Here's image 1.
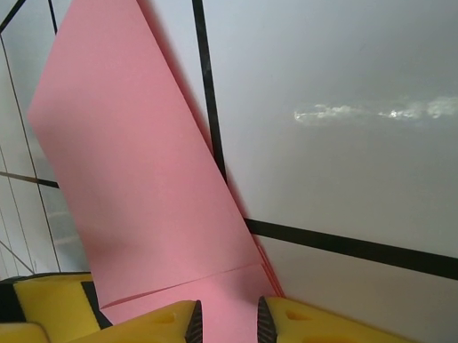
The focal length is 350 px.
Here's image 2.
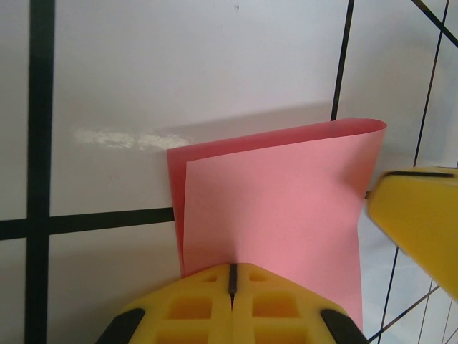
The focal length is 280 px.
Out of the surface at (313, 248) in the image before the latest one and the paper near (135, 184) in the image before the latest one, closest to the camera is the surface at (313, 248) in the image before the latest one.
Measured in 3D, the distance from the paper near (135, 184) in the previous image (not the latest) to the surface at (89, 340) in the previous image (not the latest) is 2.6 inches.
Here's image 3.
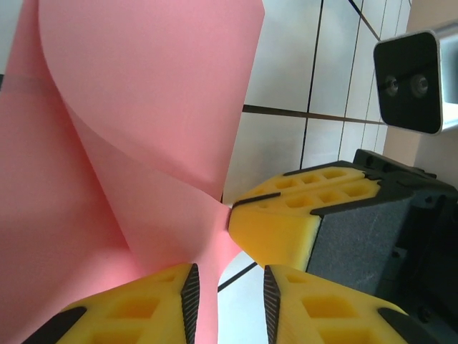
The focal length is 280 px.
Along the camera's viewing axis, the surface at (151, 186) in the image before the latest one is 2.8 inches out.
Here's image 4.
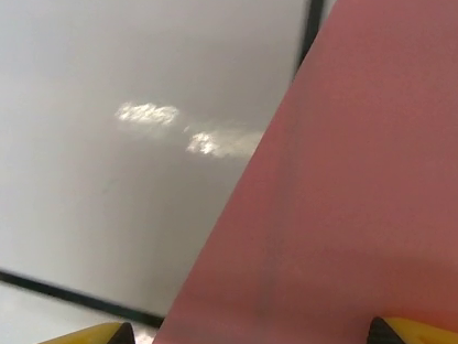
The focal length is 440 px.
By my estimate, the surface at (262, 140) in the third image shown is 6.6 inches from the camera.
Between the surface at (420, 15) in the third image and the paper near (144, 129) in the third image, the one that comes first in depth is the paper near (144, 129) in the third image.
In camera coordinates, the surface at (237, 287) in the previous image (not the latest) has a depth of 7.0 inches.
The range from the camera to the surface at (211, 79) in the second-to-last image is 4.8 inches.
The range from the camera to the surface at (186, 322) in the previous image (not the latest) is 3.1 inches.
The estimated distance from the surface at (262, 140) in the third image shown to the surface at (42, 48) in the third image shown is 4.6 inches.
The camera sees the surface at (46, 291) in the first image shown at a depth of 6.5 inches.
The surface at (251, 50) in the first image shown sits 3.1 inches from the camera.
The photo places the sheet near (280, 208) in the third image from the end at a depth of 3.7 inches.
